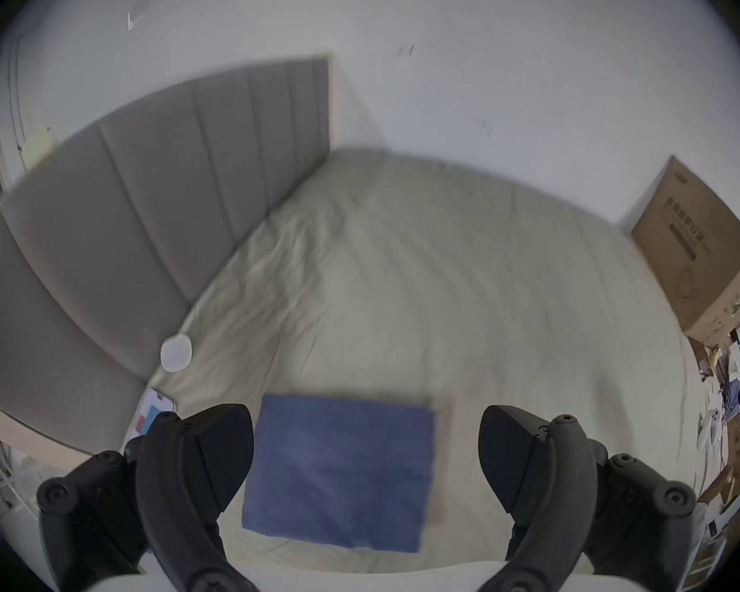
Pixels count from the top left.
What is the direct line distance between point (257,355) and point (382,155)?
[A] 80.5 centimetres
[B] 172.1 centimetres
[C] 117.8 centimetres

A

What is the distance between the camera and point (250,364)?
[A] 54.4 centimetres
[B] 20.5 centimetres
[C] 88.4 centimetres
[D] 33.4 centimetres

D

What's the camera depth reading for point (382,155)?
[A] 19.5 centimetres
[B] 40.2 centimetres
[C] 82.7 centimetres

C

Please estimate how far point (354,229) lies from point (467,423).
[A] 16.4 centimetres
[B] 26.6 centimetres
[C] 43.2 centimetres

C

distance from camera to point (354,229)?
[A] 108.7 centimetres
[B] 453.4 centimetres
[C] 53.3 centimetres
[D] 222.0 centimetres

C

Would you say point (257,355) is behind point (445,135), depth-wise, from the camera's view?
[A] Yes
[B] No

B

